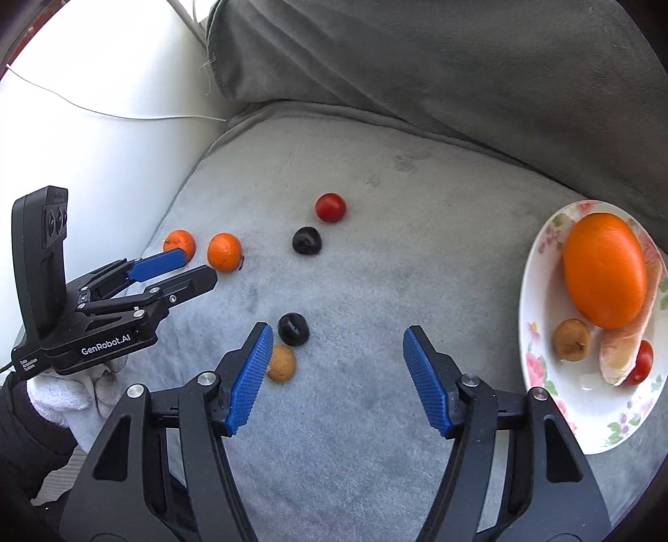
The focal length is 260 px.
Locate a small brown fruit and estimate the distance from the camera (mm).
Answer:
[281,363], 166 mm

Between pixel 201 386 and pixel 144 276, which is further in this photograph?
pixel 144 276

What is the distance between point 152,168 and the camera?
0.28 metres

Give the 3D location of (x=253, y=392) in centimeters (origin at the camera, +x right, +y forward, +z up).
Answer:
(-3.0, 8.2, -4.7)

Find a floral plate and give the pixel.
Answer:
(543, 375)

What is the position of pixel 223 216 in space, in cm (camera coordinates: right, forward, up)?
(-12.6, 26.8, 5.4)

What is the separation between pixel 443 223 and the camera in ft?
0.60

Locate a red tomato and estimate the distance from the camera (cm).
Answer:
(330, 207), 20.4 cm

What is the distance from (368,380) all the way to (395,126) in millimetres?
240

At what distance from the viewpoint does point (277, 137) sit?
28.9cm

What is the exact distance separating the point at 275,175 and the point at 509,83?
240 millimetres

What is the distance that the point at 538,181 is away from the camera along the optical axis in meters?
0.16

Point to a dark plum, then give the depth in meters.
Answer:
(307,241), 0.203 meters

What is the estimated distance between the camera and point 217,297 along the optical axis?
0.23 metres

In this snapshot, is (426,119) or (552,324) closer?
(552,324)

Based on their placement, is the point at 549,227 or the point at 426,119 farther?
the point at 426,119

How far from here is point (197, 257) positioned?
0.850 feet

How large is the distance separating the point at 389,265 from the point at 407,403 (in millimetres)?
99

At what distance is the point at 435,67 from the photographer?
0.14m

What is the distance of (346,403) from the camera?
6.17 inches

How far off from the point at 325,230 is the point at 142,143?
0.982 feet
